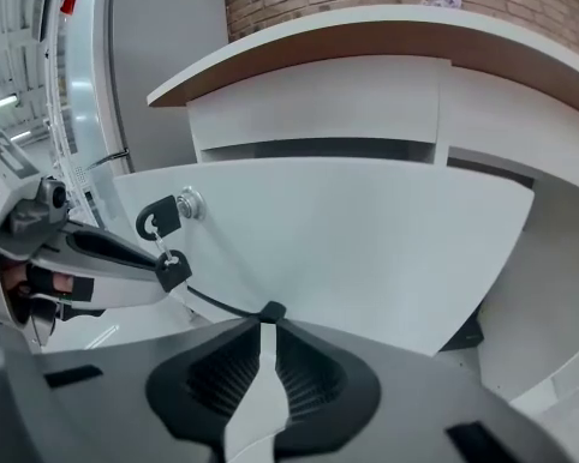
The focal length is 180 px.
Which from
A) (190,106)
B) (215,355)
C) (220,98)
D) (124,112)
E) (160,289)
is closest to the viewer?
(215,355)

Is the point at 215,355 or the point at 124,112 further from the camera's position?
the point at 124,112

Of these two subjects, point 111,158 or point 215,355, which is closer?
point 215,355

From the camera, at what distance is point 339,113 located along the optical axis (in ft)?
0.502

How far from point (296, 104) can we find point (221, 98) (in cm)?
10.1

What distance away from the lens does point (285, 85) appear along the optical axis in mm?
156

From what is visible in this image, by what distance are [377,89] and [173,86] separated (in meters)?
0.210

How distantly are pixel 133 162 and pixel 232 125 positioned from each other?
0.370m

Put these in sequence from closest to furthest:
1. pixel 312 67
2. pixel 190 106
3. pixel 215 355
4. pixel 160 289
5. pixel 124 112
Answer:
pixel 215 355 → pixel 160 289 → pixel 312 67 → pixel 190 106 → pixel 124 112

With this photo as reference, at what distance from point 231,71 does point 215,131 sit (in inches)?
3.52

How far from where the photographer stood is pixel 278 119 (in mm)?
178

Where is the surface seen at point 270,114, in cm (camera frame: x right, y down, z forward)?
(-1.8, -12.9, 17.8)

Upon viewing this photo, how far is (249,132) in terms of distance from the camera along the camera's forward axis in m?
0.199

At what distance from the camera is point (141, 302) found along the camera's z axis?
0.335ft

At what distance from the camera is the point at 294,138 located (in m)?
0.183

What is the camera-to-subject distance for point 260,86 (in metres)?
0.165

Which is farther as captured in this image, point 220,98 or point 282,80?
point 220,98

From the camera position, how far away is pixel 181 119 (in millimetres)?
459

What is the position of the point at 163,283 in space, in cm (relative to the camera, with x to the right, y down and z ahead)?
(-9.9, 4.2, 12.2)

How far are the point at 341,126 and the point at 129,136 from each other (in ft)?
1.664

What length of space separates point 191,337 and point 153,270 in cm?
8.3

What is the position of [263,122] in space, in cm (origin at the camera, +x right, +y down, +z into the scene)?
(-2.8, -12.4, 18.7)

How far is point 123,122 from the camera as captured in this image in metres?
0.303
